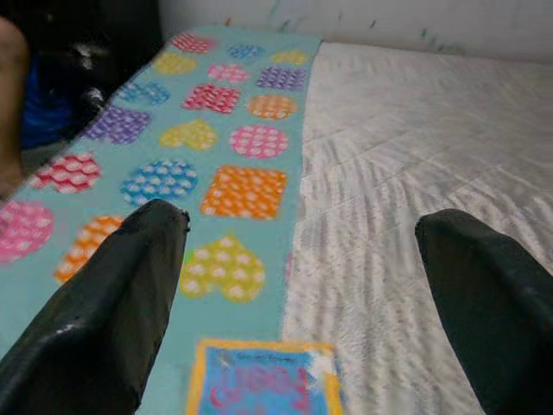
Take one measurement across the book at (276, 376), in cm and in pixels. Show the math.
Real span: about 15.0 cm
Endpoints: (191, 376), (337, 376)
Apparent span = 337 - 191 = 146 px
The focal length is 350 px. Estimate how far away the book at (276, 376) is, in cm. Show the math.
Depth = focal length * real span / apparent span = 350 * 15.0 / 146 = 36.0 cm
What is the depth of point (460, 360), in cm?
8.2
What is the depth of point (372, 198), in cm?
57.8
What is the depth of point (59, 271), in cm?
44.2
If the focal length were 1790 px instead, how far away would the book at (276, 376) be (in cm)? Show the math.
Depth = focal length * real span / apparent span = 1790 * 15.0 / 146 = 183.9 cm
